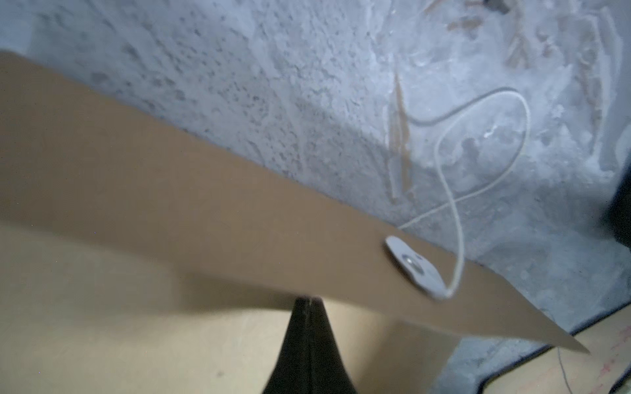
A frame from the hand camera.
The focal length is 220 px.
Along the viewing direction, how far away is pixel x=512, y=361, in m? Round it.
I'd estimate 0.21 m.
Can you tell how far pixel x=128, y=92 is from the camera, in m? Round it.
Its depth is about 0.06 m.
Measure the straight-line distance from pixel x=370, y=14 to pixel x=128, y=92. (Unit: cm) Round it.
8 cm or so.
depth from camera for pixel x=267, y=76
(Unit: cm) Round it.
That's 7 cm.
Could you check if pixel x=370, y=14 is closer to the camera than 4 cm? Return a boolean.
false
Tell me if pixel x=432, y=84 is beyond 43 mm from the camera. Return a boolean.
true
